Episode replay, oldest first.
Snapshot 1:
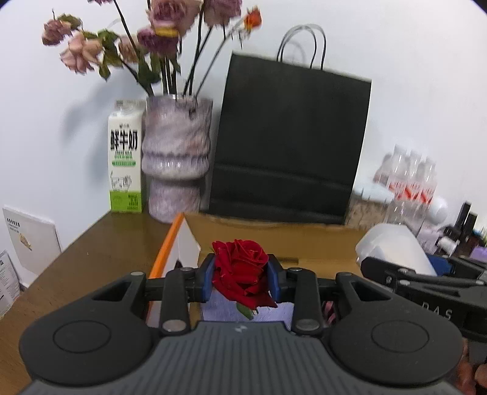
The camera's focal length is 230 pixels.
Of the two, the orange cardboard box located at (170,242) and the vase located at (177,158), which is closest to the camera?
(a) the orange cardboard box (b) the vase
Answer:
a
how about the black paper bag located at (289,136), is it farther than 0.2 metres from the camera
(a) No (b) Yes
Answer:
b
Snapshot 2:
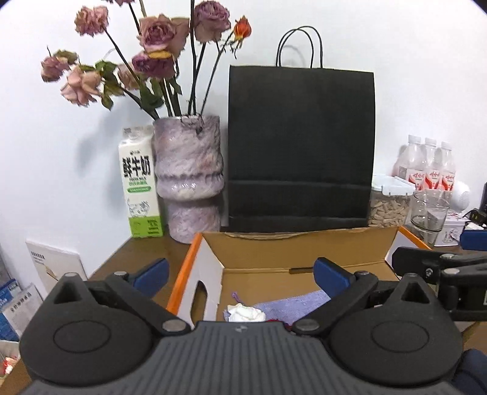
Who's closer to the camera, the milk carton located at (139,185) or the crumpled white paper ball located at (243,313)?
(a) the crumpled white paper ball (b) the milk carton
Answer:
a
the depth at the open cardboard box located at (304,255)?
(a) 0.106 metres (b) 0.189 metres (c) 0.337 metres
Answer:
c
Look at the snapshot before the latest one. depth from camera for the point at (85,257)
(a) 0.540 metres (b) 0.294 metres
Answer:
b
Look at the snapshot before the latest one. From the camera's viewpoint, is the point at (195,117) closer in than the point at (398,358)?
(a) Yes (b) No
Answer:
b
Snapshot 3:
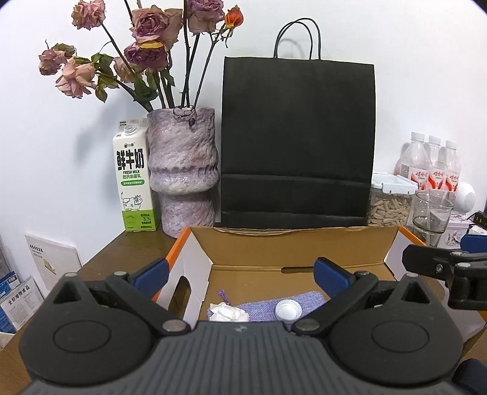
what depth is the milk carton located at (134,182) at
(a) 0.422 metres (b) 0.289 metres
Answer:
a
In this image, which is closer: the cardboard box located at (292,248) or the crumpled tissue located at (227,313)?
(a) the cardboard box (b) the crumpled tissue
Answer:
b
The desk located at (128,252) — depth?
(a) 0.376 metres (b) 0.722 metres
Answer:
a
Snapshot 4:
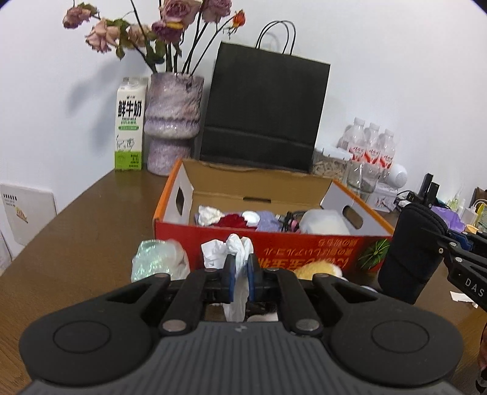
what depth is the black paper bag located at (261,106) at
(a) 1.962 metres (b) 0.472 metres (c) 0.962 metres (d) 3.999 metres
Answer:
b
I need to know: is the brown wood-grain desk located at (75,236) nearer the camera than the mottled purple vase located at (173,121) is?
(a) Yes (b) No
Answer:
a
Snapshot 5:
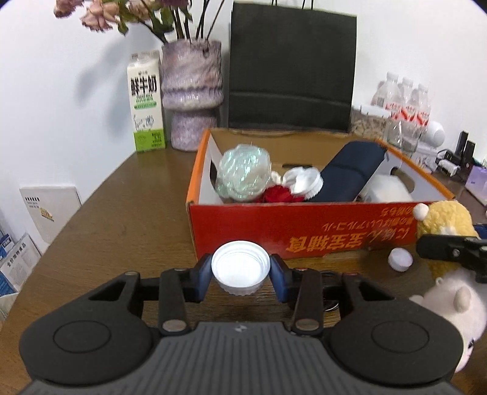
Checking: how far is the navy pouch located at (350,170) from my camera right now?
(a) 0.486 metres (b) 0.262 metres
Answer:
b
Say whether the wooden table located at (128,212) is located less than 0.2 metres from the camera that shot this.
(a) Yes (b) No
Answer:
b
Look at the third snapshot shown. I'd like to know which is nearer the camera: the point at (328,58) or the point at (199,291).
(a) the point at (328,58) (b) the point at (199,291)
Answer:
b
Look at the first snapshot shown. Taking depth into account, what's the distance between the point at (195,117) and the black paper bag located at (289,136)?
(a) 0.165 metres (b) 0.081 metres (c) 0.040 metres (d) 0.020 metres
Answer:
a
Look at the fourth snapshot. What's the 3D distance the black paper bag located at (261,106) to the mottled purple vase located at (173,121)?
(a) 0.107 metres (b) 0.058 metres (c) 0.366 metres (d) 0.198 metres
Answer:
d
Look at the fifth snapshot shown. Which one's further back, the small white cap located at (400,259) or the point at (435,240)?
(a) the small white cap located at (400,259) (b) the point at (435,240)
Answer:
a
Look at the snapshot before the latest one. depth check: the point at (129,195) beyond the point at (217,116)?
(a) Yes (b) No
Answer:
b
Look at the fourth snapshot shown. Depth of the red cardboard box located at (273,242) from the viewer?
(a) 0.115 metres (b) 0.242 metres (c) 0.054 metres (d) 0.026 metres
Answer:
b
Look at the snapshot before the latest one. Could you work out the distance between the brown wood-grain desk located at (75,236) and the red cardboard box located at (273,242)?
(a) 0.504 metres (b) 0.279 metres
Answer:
b
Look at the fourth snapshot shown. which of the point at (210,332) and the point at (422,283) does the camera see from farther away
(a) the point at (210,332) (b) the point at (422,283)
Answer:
b
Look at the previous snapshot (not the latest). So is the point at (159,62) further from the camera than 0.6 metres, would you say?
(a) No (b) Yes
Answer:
a
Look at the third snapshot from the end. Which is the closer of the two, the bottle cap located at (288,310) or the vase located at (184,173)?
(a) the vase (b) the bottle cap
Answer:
b
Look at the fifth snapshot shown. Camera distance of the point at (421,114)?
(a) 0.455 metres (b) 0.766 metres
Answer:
a
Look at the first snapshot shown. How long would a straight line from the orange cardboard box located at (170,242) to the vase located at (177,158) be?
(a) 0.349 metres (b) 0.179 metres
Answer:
b
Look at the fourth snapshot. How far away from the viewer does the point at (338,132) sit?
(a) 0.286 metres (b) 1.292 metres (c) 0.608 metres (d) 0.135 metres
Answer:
c
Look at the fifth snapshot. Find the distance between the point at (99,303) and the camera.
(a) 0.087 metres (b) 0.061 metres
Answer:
b
